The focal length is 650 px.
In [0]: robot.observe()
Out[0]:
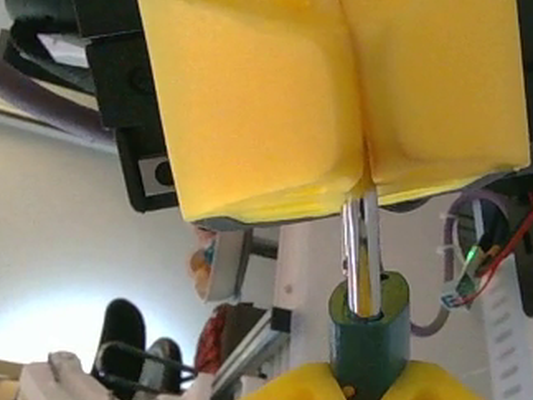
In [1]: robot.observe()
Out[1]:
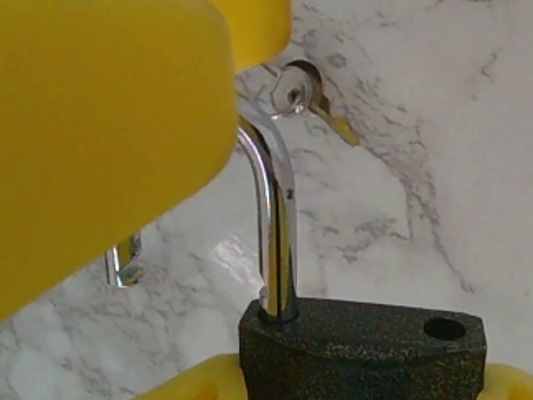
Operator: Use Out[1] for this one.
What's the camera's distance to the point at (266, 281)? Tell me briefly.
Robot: 90 mm from the camera.
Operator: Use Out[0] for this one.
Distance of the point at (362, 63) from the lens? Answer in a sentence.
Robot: Its depth is about 64 mm.
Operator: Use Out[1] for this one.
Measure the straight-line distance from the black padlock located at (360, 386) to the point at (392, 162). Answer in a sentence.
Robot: My estimate is 102 mm.
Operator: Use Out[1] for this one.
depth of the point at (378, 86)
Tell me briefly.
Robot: About 173 mm from the camera.
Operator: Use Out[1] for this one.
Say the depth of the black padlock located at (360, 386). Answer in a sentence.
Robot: I'd estimate 80 mm.
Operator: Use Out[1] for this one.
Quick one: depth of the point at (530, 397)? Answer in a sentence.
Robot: That's 78 mm.
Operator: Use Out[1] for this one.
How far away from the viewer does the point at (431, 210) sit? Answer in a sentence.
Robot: That's 170 mm.
